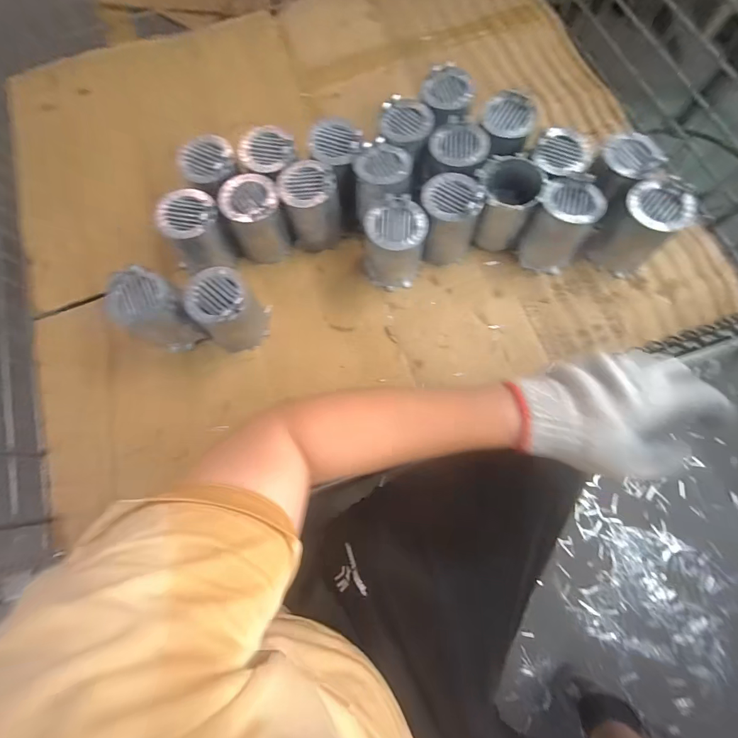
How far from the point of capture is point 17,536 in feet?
1.605

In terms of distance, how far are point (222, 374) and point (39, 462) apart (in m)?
0.288

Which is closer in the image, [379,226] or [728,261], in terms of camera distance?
[379,226]

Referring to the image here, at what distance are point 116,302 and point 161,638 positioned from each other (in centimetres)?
49.7

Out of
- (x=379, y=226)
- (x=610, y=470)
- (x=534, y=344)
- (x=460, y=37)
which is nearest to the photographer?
(x=610, y=470)

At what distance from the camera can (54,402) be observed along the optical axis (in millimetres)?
588

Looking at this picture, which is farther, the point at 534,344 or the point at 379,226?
the point at 534,344

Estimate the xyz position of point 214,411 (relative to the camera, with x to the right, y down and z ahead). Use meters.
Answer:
(-0.242, 0.065, 0.588)

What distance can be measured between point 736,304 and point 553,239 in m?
0.305

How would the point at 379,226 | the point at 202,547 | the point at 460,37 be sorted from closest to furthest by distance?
1. the point at 202,547
2. the point at 379,226
3. the point at 460,37

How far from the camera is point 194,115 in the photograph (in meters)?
0.701

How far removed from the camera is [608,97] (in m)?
0.678

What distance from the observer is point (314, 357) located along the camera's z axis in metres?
0.609

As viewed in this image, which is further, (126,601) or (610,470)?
(610,470)

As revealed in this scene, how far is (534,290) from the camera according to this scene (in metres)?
0.621

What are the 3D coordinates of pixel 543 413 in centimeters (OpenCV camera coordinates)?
(14.3, 3.5, 30.8)

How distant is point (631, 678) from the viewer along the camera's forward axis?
30.60 inches

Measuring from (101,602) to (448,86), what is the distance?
722 millimetres

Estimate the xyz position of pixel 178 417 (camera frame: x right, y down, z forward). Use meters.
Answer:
(-0.295, 0.074, 0.583)

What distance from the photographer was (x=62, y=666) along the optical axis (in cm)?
12.1

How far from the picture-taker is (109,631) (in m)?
0.135

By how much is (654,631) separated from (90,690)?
106.5 centimetres

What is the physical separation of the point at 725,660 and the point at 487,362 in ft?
2.680
